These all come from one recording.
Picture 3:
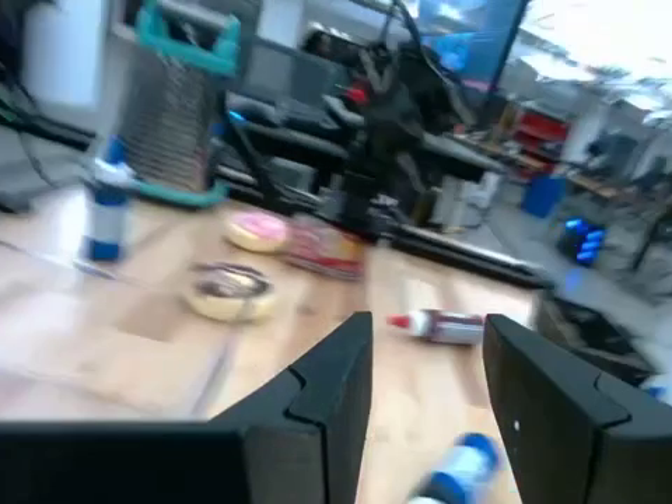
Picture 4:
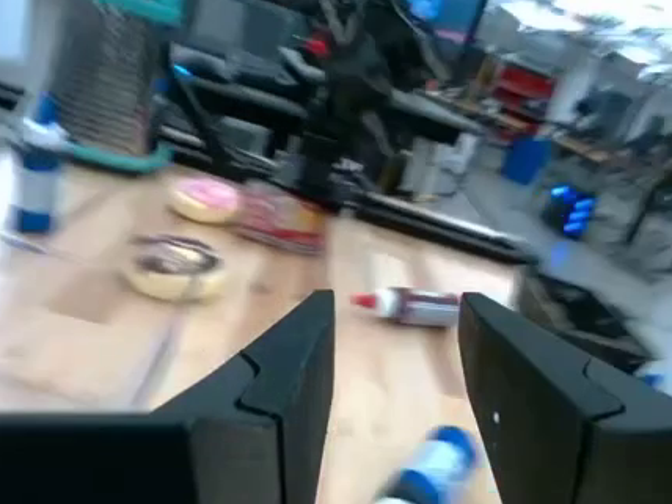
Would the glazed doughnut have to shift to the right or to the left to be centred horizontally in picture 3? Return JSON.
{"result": "right"}
